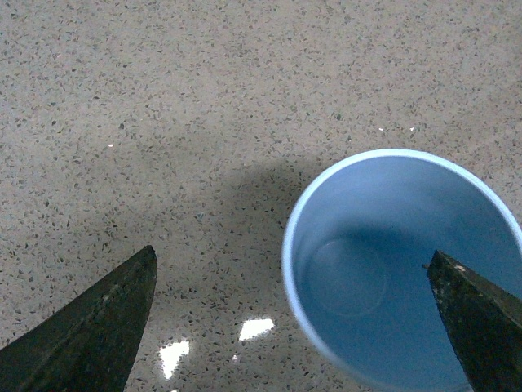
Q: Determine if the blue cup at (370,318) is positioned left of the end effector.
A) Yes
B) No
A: B
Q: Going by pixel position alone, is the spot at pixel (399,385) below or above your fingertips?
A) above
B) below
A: B
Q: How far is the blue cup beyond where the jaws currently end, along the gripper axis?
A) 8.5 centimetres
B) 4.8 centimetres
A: B
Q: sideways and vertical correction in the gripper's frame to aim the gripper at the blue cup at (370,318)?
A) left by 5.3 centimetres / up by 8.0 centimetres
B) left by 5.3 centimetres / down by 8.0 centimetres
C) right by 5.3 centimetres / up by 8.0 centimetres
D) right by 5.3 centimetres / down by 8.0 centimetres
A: D
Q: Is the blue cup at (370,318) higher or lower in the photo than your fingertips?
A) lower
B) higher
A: A
